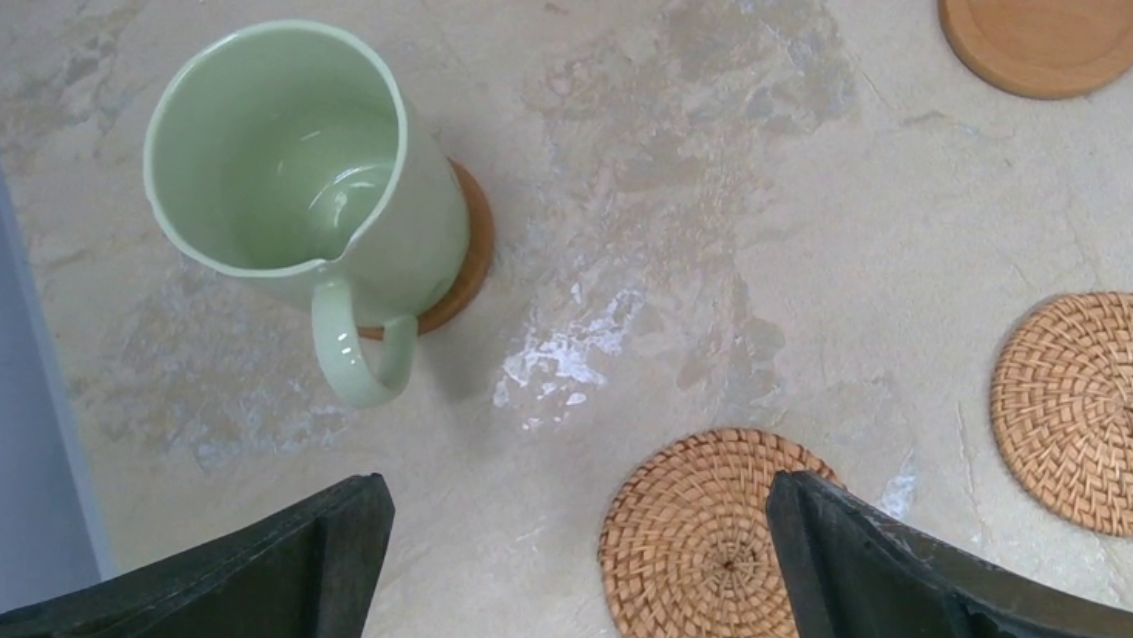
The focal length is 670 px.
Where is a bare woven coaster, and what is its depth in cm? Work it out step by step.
Pixel: (1127, 408)
Opposite edges: (1126, 294), (1126, 535)
Size in the image = 535 - 294 = 241 px
Real size ≈ 9.6 cm
Distance = focal length · real size / size in the image = 670 · 9.6 / 241 = 26.7 cm
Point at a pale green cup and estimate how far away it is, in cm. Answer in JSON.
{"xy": [300, 178], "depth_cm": 26.9}
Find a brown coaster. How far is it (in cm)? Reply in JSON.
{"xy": [473, 274], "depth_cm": 28.8}
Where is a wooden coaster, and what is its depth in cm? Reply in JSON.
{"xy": [1050, 47], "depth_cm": 28.1}
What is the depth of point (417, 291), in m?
0.255
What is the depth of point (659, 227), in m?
0.291
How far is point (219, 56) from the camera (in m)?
0.214
